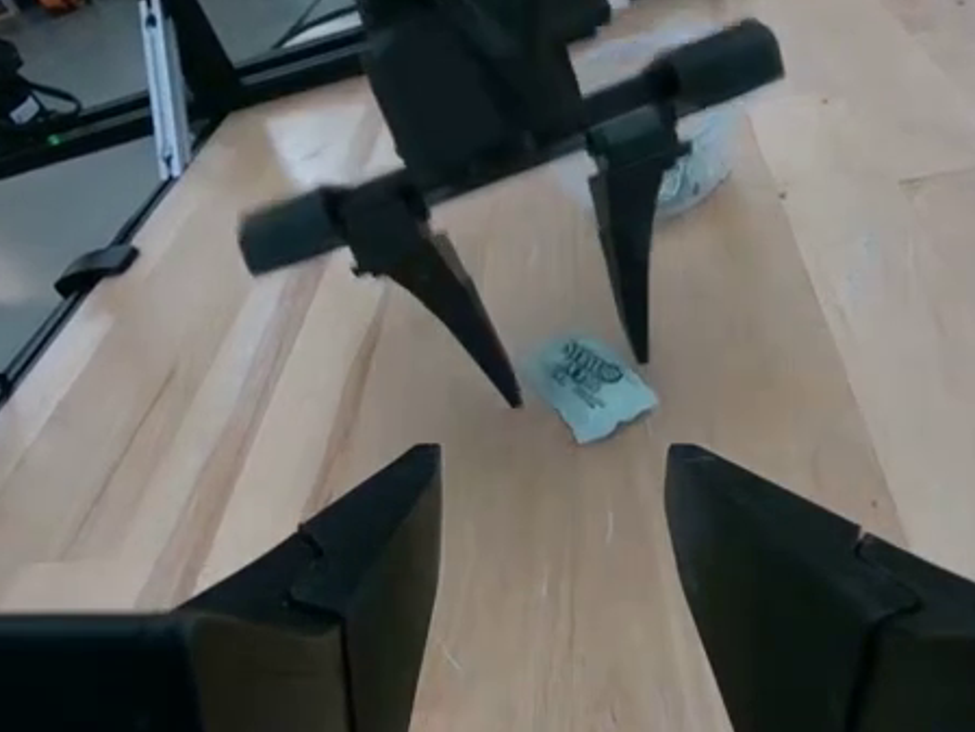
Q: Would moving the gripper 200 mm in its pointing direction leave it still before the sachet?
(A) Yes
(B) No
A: B
